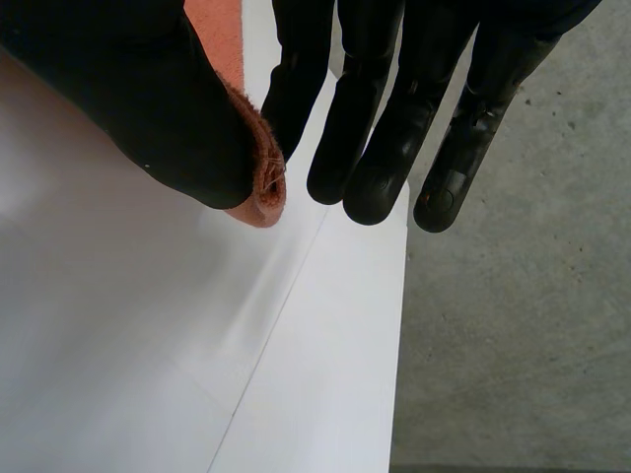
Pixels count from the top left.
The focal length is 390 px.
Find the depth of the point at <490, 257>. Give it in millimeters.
721 mm

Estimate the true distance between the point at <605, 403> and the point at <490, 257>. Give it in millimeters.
457 mm

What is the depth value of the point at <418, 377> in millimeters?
952 mm

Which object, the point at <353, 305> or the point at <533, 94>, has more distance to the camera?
the point at <533, 94>

